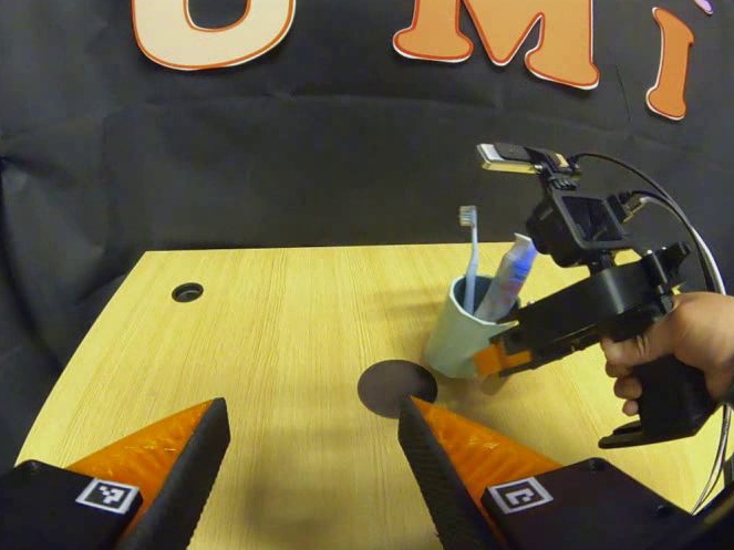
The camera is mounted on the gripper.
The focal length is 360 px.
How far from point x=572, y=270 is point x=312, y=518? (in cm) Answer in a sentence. The segment joining point x=312, y=518 and point x=572, y=270 has a length of 64.8 centimeters.
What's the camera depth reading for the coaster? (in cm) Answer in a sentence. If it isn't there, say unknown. The distance from the camera to the coaster is 37.8 centimeters.
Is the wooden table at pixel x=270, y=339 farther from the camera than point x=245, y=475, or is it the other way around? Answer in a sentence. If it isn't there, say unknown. Between the wooden table at pixel x=270, y=339 and point x=245, y=475, the object deeper in the scene is the wooden table at pixel x=270, y=339.
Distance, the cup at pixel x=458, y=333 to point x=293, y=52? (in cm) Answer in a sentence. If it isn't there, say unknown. The distance from the cup at pixel x=458, y=333 to point x=293, y=52 is 45.9 centimeters.
